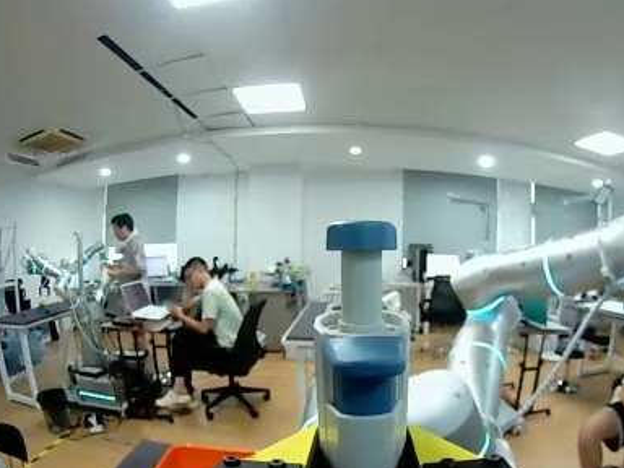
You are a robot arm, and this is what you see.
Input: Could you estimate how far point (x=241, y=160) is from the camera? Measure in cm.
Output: roughly 497.0 centimetres
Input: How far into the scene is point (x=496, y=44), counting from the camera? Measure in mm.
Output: roughly 1856 millimetres
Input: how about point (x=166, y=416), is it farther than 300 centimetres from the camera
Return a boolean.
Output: false
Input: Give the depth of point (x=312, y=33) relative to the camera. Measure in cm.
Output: roughly 203.9 centimetres
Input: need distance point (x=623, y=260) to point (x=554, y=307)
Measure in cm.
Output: roughly 389.0 centimetres
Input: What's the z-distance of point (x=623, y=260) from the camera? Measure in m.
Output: roughly 0.325 metres
